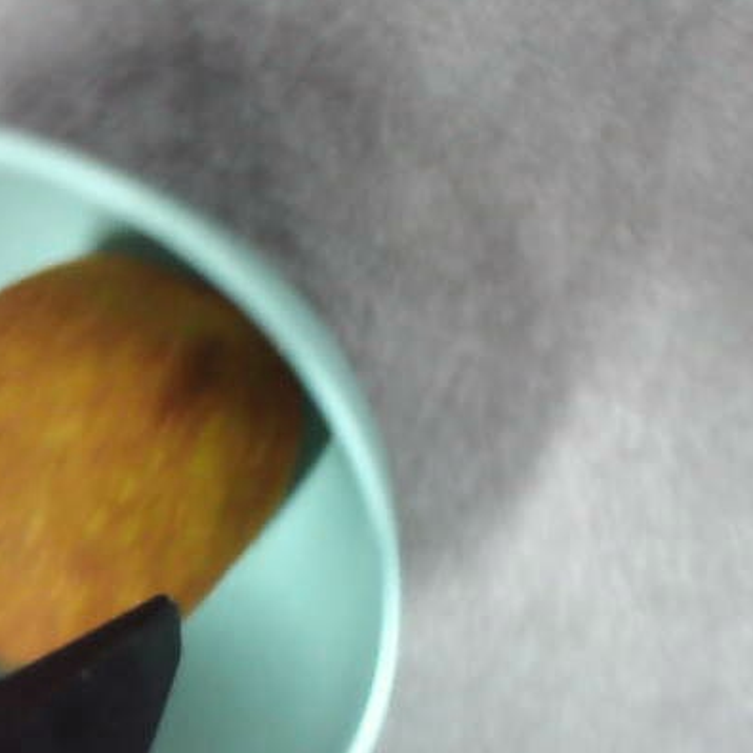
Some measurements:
Does the brownish-orange fruit appear somewhere other than left of the photo's centre?
A. no
B. yes
Answer: A
If the brownish-orange fruit were dragged vertically to the bottom of the photo, would the bottom-left quarter contain it?
A. yes
B. no
Answer: A
